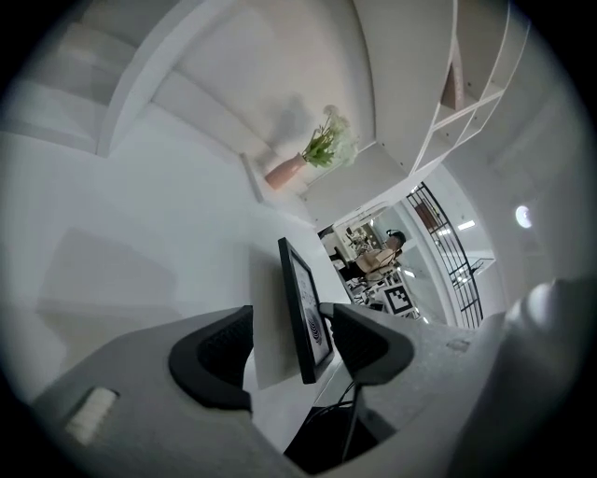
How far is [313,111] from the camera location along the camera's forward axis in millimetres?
357

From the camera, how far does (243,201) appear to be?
27.8cm

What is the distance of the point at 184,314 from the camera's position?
95 mm

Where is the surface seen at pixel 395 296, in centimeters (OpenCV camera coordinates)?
(19.3, 11.4, 22.8)

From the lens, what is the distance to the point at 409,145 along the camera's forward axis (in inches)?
14.30

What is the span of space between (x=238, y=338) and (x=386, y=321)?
0.10m

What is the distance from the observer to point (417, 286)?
139.03 inches

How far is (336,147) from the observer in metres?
0.29

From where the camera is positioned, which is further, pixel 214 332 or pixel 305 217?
pixel 305 217

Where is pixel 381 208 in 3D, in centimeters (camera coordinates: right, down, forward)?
(129.6, -43.6, 190.0)

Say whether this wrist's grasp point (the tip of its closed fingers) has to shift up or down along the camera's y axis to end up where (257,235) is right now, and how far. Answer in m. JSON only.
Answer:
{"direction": "up", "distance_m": 0.057}

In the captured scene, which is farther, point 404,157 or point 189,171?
point 404,157

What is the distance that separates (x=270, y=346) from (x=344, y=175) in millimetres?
707

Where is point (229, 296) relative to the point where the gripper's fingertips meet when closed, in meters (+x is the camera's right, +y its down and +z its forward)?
(-0.084, 0.013, 0.035)

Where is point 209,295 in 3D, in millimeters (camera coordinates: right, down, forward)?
(-89, 60, 126)

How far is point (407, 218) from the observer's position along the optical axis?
3.56 metres

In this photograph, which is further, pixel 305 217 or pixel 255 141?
pixel 305 217

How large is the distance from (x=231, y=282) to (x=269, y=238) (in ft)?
0.46

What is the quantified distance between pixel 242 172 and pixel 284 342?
0.38 metres

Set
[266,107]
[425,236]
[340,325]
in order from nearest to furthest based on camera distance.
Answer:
[340,325] < [266,107] < [425,236]

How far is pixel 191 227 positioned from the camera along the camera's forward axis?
0.480 feet

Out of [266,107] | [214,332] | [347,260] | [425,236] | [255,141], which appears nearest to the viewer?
[214,332]

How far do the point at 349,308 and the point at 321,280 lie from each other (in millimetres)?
323

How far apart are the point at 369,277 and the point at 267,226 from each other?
1776 millimetres

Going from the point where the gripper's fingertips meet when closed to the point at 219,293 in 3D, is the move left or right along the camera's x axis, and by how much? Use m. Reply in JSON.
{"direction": "left", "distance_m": 0.091}

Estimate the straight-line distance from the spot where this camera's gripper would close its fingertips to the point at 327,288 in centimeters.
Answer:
34.1

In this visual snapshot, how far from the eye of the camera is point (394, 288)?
0.24m
